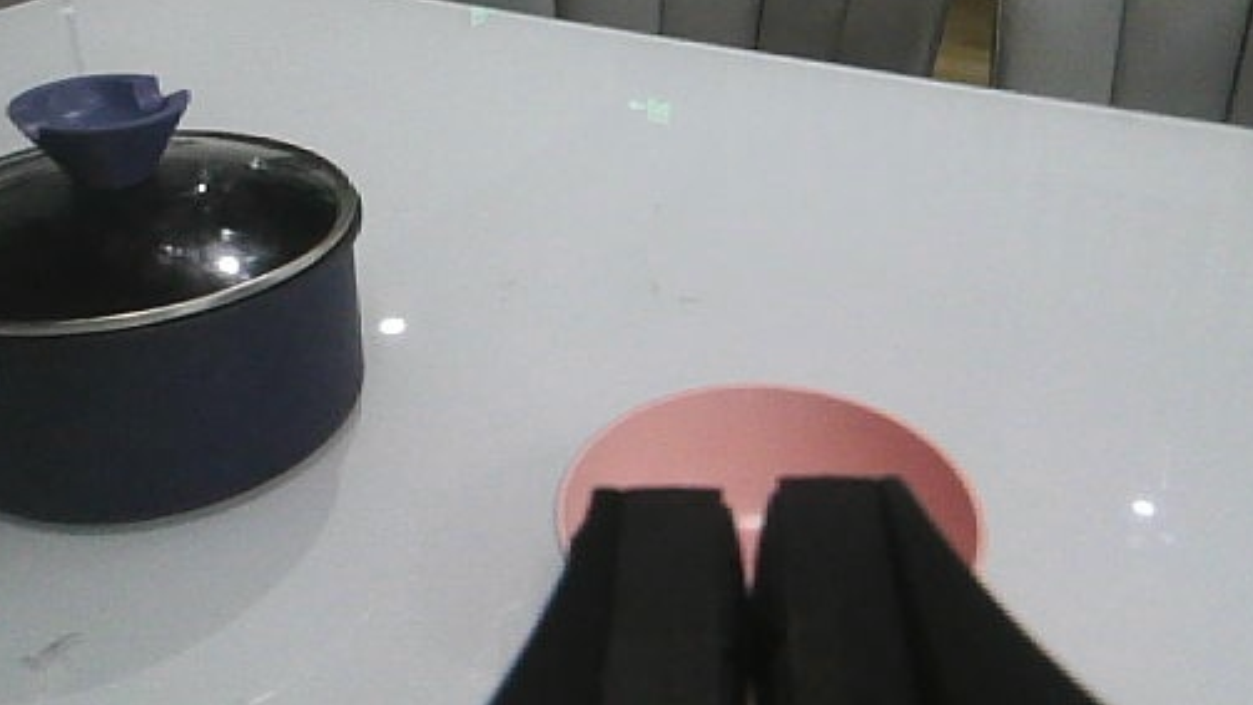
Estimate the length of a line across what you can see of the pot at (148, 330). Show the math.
True size ≈ 16.7 cm
Edges: (146, 78), (146, 516)
Size in the image = 516 − 78 = 438 px
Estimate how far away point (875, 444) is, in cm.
42.8
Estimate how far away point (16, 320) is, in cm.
41.3
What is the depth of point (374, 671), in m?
0.395
